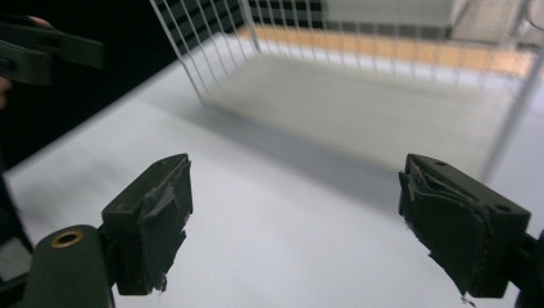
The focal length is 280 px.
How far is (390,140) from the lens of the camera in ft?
0.995

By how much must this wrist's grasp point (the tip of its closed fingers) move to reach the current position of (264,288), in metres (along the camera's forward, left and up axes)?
(0.132, 0.015, -0.111)

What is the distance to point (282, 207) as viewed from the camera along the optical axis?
0.973ft

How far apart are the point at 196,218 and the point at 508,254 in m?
0.290

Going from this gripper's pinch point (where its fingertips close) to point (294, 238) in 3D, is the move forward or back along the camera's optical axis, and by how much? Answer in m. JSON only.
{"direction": "forward", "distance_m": 0.157}

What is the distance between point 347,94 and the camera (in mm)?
378

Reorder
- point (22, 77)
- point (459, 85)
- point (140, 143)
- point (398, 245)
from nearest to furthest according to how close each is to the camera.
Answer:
point (22, 77)
point (398, 245)
point (459, 85)
point (140, 143)

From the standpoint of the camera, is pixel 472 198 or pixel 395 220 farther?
pixel 395 220

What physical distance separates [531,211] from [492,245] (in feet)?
0.794

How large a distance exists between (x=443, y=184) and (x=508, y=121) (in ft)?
0.959

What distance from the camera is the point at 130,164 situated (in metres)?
0.408

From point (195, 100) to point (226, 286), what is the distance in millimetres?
328

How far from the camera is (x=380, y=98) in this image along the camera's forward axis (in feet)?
1.165

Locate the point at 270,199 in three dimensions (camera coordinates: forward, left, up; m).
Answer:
(0.307, 0.002, -0.050)

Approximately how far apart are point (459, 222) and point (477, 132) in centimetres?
27.2

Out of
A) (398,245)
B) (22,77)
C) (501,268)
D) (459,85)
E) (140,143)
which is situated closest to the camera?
(501,268)

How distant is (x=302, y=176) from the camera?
31.8 centimetres

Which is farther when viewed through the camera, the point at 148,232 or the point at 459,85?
the point at 459,85

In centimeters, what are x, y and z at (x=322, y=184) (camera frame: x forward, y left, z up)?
(30.3, -5.5, -3.3)

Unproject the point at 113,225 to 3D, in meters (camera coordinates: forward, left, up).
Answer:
(0.063, 0.036, -0.016)

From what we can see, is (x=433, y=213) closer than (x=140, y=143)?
Yes

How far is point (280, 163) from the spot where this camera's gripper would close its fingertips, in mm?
227

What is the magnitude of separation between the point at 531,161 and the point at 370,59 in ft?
0.793

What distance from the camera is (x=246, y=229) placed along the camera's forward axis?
0.289 m

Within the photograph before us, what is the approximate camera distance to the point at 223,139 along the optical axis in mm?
397

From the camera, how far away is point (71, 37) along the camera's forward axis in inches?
10.14

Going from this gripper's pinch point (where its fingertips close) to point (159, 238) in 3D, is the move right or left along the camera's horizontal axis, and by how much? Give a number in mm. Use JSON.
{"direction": "left", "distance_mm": 38}
